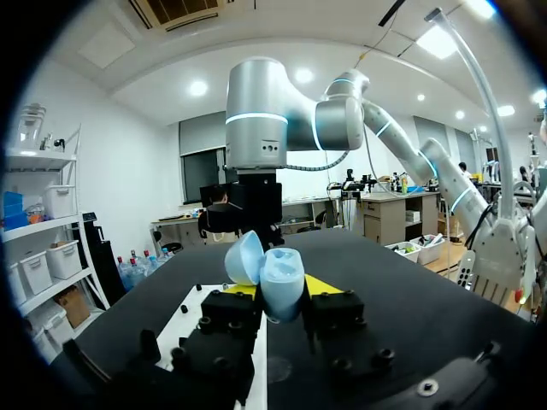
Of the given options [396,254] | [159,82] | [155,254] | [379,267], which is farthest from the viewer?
[155,254]

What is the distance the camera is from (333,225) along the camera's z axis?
8.523 feet

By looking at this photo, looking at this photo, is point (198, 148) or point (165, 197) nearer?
point (165, 197)

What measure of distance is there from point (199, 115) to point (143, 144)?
1154 millimetres

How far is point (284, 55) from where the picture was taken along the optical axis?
1.524m

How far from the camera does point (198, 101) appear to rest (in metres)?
2.223

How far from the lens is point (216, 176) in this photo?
9.918ft

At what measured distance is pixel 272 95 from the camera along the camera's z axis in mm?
216

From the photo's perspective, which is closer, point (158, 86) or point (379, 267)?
point (379, 267)

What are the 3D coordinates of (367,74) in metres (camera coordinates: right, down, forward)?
(1.191, -1.850, 1.758)

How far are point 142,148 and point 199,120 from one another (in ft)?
4.034

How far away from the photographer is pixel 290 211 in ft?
8.964

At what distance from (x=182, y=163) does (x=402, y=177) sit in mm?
3676

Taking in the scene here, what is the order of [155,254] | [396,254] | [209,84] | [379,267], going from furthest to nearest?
[155,254]
[209,84]
[396,254]
[379,267]

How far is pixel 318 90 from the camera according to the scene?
2383mm

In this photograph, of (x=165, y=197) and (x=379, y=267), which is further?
(x=165, y=197)

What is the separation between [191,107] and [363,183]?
9.181ft

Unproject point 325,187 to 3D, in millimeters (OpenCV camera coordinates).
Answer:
(703, -340, 2841)

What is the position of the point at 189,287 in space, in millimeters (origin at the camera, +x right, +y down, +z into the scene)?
(-205, 176, 335)

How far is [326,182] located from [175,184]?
8.754 feet

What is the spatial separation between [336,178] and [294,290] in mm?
2927

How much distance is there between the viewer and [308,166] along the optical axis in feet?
9.354

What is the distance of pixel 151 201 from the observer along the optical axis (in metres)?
2.265
